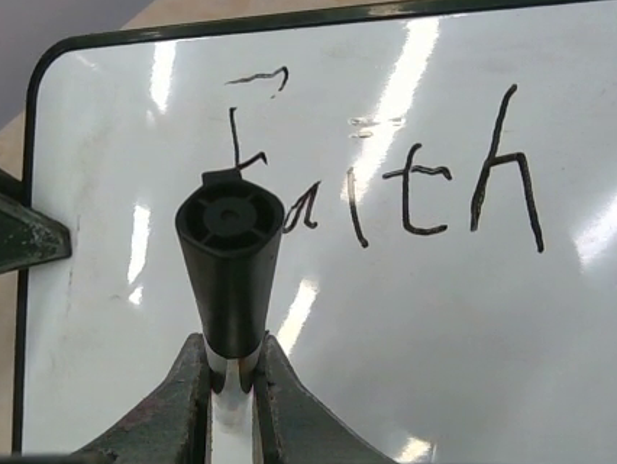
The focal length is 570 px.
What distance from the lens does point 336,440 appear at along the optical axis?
0.08m

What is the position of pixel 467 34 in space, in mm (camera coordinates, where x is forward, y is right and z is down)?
(194, 51, -64)

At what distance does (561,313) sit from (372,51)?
0.11 m

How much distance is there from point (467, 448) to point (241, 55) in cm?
16.0

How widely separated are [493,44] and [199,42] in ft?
0.35

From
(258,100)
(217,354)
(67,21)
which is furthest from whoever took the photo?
(67,21)

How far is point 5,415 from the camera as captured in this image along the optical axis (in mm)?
355

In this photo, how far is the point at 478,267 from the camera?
186mm

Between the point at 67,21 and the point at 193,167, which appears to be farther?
the point at 67,21

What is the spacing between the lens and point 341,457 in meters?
0.07

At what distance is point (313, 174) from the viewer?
0.21 meters

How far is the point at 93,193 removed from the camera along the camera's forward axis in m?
0.24

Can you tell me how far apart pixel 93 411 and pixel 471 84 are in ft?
0.64

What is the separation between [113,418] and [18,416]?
56 mm

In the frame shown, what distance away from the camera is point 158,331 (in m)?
0.22

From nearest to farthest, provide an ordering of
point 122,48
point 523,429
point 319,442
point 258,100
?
point 319,442
point 523,429
point 258,100
point 122,48

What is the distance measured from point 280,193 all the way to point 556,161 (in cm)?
9.1

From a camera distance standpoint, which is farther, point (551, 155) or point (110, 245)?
point (110, 245)

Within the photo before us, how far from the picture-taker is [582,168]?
7.09 inches

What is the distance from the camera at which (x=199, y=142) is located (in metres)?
0.22

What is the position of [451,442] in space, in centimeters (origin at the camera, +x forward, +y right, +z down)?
(18.3, 4.6, 6.8)

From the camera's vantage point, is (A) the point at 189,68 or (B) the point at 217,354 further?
(A) the point at 189,68

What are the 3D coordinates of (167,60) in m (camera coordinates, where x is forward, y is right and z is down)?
(0.229, -0.057, -0.069)
